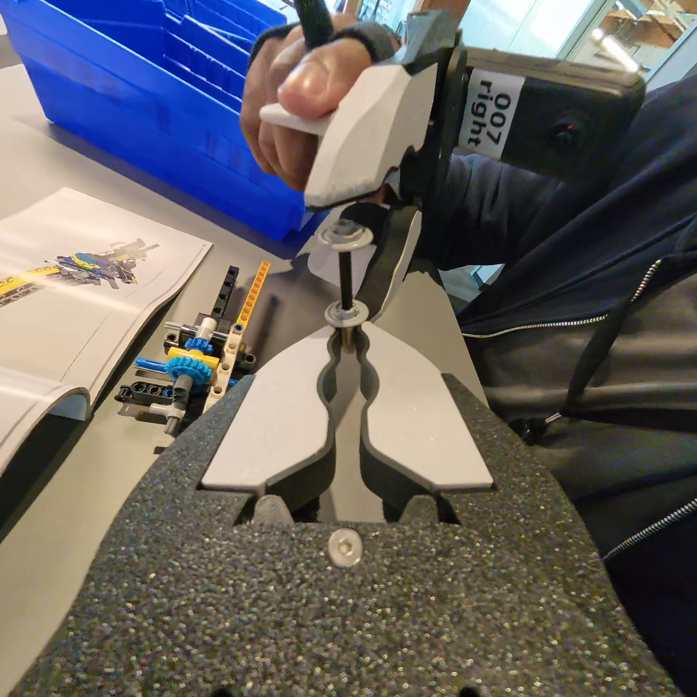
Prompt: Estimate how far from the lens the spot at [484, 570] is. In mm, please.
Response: 47 mm.

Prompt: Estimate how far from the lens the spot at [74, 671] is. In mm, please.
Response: 38 mm.

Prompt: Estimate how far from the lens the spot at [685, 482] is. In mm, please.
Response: 195 mm.

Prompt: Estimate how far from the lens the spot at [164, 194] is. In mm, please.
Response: 309 mm.

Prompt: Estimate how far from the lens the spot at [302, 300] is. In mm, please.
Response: 297 mm.

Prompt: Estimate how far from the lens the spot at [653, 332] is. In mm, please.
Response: 229 mm.

